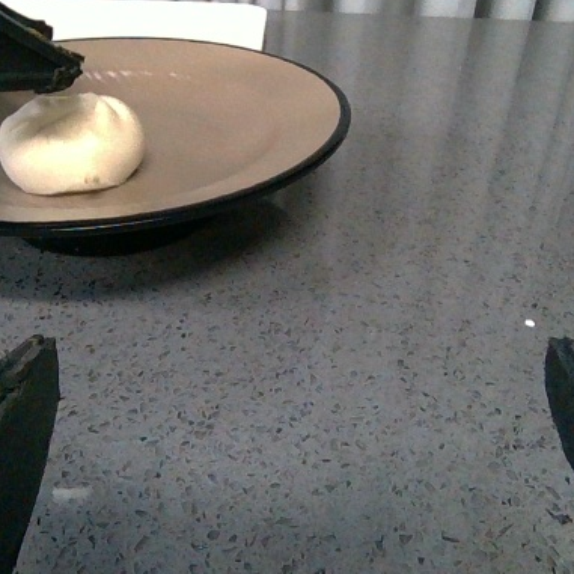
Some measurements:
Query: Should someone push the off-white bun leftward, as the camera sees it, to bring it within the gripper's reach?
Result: no
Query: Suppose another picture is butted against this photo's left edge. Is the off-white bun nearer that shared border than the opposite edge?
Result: yes
